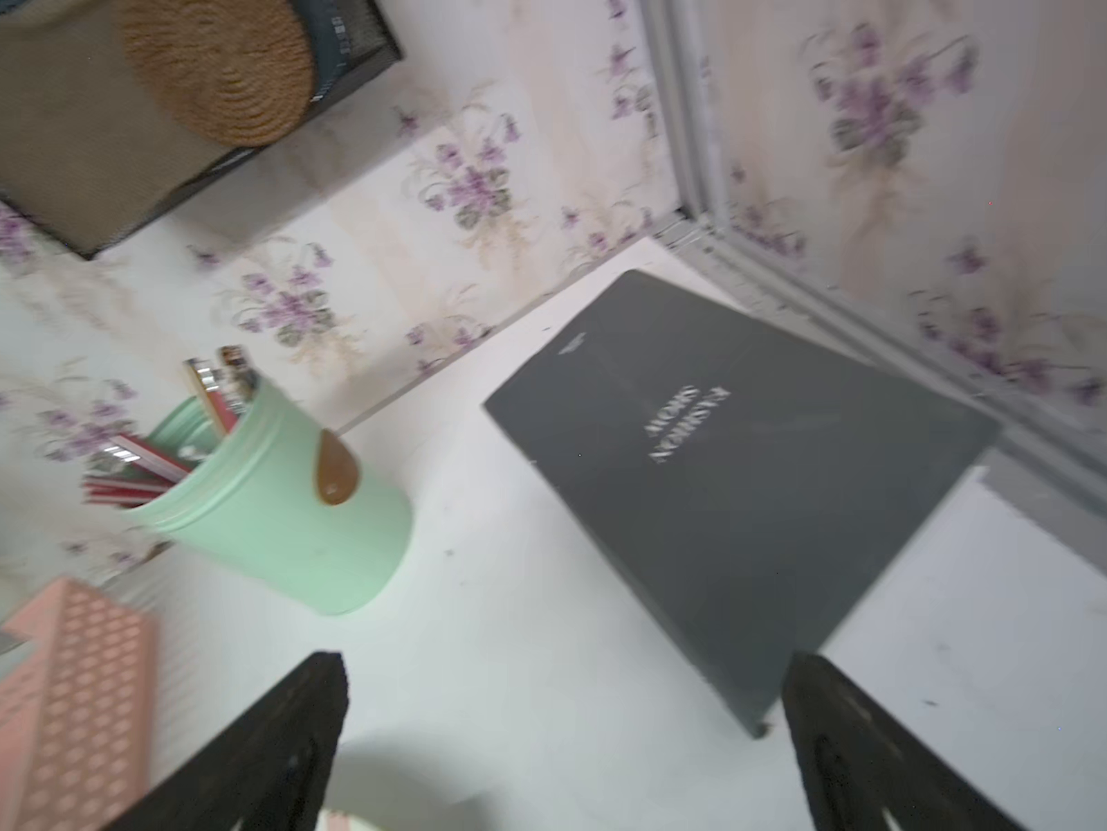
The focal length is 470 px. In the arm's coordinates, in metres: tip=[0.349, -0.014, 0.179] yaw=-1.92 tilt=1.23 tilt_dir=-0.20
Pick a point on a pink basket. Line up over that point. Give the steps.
Pink basket: pixel (38, 760)
Spot straight below the gripper: (710, 782)
Error right in the picture ≈ -0.396 m
Error up in the picture ≈ 0.017 m
Picture right, in the arm's axes = (cos(yaw), sin(yaw)) = (cos(-1.92), sin(-1.92)) = (-0.342, -0.940)
Picture up, in the arm's axes = (-sin(yaw), cos(yaw)) = (0.940, -0.342)
Move = error right · picture right + error up · picture up = -0.396 · (-0.342, -0.940) + 0.017 · (0.940, -0.342) = (0.151, 0.366) m
New position = tip + move = (0.349, -0.014) + (0.151, 0.366) = (0.500, 0.352) m
Length of the move = √(0.151² + 0.366²) = 0.396 m
Lined up to begin with (within 0.02 m)? 0.396 ≥ 0.02, so no
